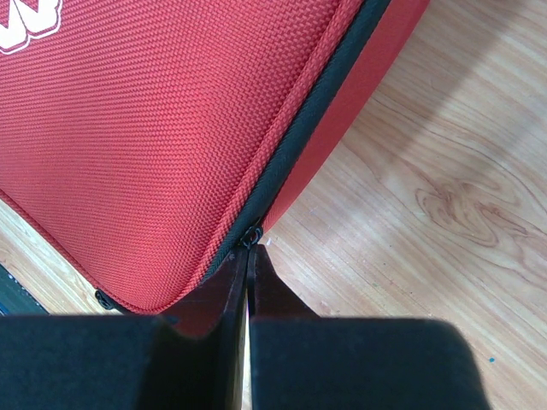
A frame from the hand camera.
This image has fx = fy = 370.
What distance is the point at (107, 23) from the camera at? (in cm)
About 11.9 cm.
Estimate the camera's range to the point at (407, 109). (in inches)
About 7.1 in.
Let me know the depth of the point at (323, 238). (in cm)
About 22.3 cm.
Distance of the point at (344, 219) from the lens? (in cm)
About 21.3 cm.
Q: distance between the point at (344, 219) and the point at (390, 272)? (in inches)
About 1.6 in.
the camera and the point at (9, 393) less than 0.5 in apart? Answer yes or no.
No.
